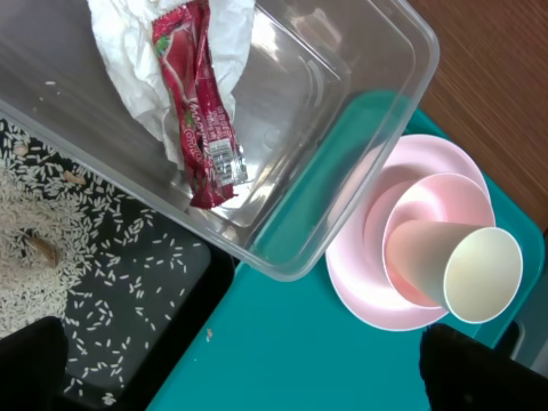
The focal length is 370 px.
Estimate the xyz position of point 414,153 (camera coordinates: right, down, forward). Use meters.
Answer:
(0.130, -0.048, 0.354)

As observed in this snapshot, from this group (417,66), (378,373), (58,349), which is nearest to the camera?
(58,349)

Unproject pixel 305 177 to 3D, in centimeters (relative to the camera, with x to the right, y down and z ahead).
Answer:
(2.6, -2.4, 31.6)

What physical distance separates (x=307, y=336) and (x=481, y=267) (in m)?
0.159

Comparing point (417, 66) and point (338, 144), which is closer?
point (417, 66)

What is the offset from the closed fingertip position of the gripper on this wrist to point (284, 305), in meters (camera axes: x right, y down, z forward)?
(0.017, 0.057, 0.246)

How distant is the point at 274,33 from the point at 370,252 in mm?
214

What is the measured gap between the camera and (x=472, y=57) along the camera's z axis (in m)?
0.386

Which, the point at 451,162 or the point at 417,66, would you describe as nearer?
the point at 417,66

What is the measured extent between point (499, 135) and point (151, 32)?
14.40 inches

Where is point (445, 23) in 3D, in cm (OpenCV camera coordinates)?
(16.6, -17.7, 37.1)

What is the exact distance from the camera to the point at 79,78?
257 millimetres

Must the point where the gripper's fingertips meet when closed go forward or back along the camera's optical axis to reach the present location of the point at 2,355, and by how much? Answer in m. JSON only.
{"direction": "back", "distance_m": 0.027}

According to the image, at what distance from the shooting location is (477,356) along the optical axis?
7.8 cm

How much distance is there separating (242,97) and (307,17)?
81 mm

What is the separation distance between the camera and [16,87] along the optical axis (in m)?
0.243

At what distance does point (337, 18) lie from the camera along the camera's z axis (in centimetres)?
27.5

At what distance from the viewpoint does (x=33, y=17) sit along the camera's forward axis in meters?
0.244

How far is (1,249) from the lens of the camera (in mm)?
253

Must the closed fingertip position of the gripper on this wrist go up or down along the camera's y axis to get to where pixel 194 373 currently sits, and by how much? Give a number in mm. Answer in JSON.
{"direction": "down", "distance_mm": 113}

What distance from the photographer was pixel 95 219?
274mm

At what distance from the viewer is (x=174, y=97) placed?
243 mm

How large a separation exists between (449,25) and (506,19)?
72 millimetres

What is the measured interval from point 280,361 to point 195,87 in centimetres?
25.3

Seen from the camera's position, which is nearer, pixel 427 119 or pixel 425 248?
pixel 425 248

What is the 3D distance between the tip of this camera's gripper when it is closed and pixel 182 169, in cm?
18.3

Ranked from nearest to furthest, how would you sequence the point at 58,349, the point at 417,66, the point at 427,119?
the point at 58,349 → the point at 417,66 → the point at 427,119
